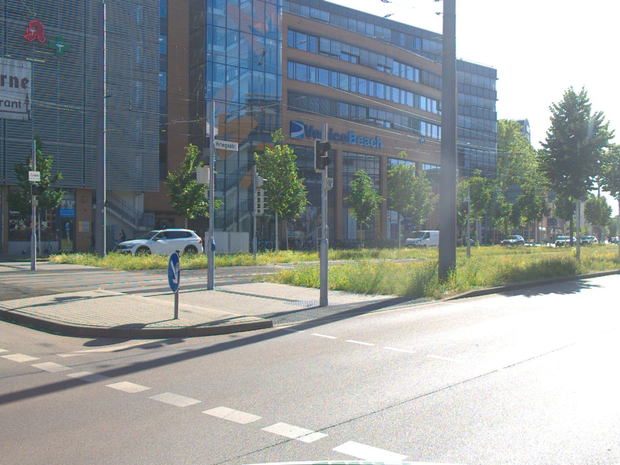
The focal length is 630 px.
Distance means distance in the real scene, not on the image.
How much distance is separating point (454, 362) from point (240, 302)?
615cm

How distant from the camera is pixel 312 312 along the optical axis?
448 inches

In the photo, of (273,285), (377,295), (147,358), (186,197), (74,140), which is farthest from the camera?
(74,140)

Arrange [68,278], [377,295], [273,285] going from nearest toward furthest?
1. [377,295]
2. [273,285]
3. [68,278]

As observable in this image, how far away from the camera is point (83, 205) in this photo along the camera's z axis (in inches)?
1882

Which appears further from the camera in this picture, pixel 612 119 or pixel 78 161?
pixel 78 161

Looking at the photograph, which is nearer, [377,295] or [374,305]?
[374,305]

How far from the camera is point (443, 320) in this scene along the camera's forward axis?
1069cm

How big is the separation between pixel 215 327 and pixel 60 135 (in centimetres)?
4156

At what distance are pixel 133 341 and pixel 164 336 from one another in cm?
51

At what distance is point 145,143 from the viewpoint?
5007 centimetres

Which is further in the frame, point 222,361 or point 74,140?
point 74,140

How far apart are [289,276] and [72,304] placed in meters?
7.74

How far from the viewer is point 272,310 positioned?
37.9ft

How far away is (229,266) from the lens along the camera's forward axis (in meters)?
27.7

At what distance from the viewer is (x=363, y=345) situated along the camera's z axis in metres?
8.39

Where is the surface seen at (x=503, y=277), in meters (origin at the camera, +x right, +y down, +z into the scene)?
(5.37, 1.19, 17.24)

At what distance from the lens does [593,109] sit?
23.8 meters

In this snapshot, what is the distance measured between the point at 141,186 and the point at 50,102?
8876 mm

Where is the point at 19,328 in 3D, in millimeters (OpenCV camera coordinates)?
(-4418, 1396, 9659)

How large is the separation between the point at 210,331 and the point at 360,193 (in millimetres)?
50001

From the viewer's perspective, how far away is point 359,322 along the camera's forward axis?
10.5 m

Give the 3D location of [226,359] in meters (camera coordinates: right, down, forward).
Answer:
(-0.99, 1.43, 7.43)
